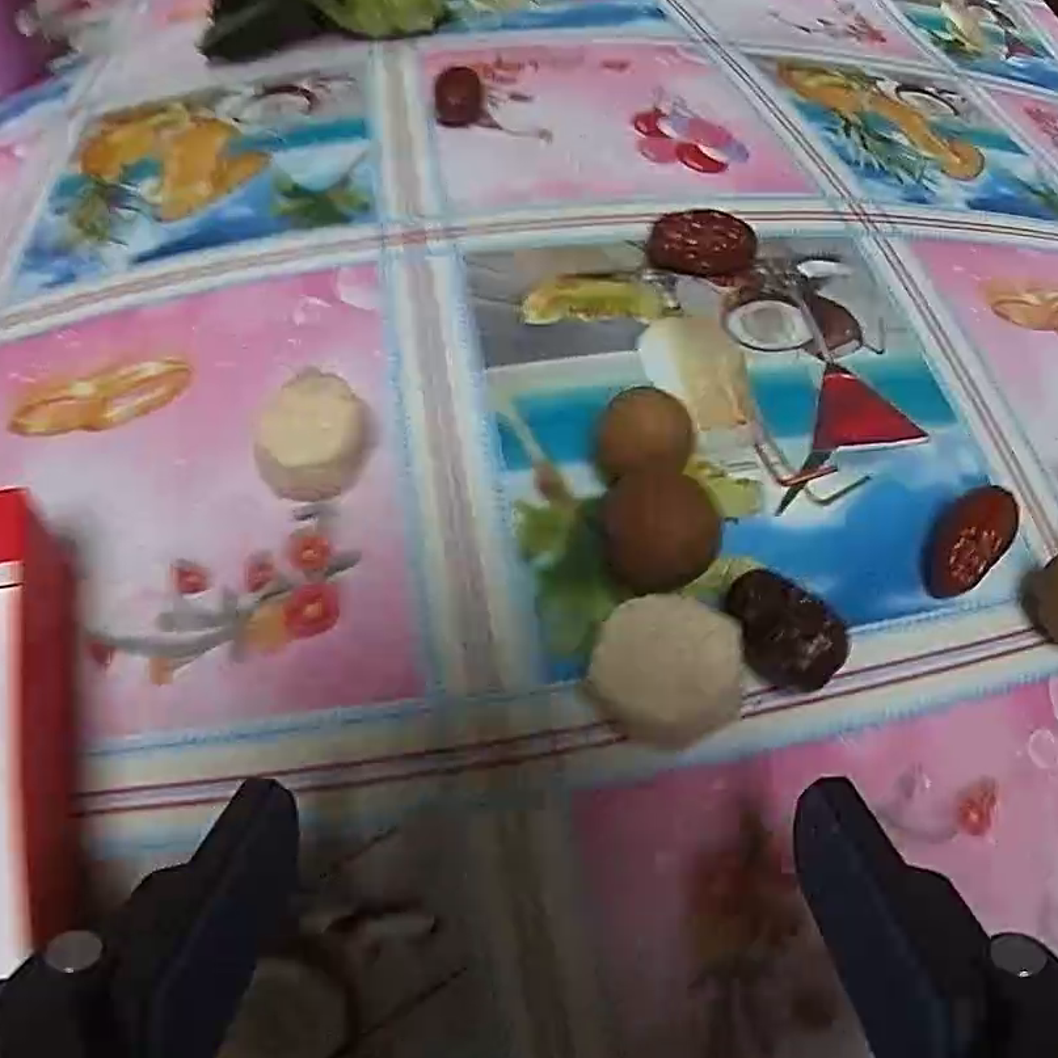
- If the wrist camera were aimed at the wrinkled dried date seen at <977, 527>, which way should it pan to aim at the brown round fruit seen at <664, 527>, left or right?
- Left.
- If you stood in front of the camera facing into its lens, which hand would be on the side of the wrinkled dried date seen at <977, 527>: left or right?
- Left.
